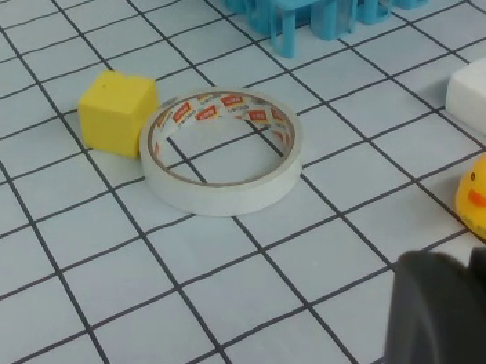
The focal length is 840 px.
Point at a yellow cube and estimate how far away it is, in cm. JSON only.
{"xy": [120, 102], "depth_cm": 48.0}
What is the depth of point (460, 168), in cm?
46.2
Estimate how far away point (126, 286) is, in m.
0.417
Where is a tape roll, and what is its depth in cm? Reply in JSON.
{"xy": [246, 196], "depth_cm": 44.4}
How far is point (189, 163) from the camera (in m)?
0.486
